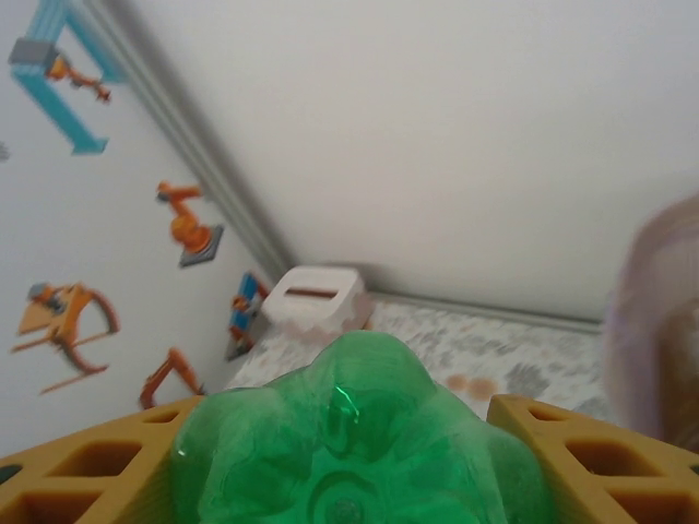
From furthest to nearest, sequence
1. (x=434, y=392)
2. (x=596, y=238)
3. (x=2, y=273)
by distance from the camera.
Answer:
(x=2, y=273), (x=596, y=238), (x=434, y=392)

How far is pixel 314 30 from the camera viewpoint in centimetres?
57.1

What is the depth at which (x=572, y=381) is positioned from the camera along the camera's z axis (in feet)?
1.850

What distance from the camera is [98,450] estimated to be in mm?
71

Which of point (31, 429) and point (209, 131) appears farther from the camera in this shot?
point (209, 131)

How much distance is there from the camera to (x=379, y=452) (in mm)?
66

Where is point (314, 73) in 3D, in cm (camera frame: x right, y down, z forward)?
(-5.3, -27.3, 62.4)

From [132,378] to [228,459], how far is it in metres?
0.854

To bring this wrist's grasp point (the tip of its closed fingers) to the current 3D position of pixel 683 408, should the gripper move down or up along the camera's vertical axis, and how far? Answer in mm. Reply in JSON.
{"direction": "down", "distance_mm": 92}

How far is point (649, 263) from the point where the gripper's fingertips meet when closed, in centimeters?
30.1

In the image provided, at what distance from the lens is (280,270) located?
1031 mm

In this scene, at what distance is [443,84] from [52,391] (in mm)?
763

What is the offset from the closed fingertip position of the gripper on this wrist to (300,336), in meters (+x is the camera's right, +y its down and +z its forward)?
(-0.098, 0.114, 0.748)

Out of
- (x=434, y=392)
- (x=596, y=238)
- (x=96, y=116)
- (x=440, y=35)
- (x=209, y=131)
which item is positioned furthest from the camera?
(x=209, y=131)

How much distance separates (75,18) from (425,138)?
59.3 centimetres

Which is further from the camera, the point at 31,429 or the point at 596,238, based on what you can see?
the point at 31,429

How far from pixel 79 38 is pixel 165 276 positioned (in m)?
0.423

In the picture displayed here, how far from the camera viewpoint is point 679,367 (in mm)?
357

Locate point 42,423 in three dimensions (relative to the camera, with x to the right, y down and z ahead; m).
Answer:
(-0.501, 0.263, 0.692)

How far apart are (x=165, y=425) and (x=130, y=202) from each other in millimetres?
795

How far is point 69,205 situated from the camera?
2.299ft

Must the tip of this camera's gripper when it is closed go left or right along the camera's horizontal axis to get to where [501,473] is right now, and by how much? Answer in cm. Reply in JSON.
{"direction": "right", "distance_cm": 2.1}

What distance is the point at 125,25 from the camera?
72.6 centimetres

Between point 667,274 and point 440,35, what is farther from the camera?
point 440,35

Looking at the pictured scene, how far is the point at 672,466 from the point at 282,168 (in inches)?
32.09

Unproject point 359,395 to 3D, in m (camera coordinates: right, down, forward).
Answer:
(0.001, 0.021, 0.068)

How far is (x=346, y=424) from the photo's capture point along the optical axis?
0.067m
